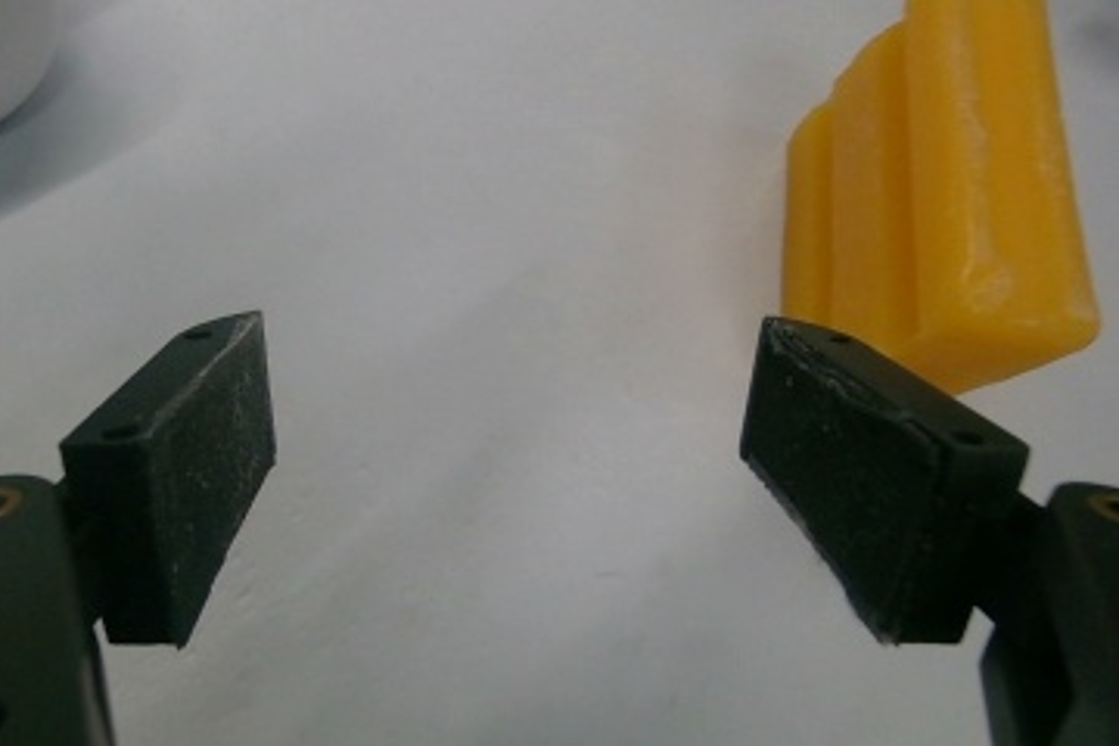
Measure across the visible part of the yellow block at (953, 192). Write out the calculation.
Real size ≈ 7.2 cm
Opposite edges: (788, 221), (1066, 173)
Apparent size = sqrt((1066 - 788)^2 + (221 - 173)^2) = 282 px
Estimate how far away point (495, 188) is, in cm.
21.3
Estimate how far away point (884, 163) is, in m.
0.173
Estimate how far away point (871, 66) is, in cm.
18.9
